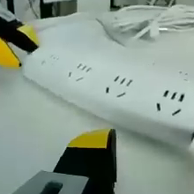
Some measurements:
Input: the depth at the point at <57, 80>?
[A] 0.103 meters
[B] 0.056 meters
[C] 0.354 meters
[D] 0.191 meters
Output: D
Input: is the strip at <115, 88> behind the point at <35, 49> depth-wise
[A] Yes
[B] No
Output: B
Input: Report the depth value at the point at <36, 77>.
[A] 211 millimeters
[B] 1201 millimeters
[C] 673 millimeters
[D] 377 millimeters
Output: A
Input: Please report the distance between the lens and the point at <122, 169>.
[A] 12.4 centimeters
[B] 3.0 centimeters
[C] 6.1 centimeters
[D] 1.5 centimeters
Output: A
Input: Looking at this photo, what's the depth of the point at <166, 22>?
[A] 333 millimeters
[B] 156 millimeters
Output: A
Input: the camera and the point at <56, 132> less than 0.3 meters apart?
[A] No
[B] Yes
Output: B
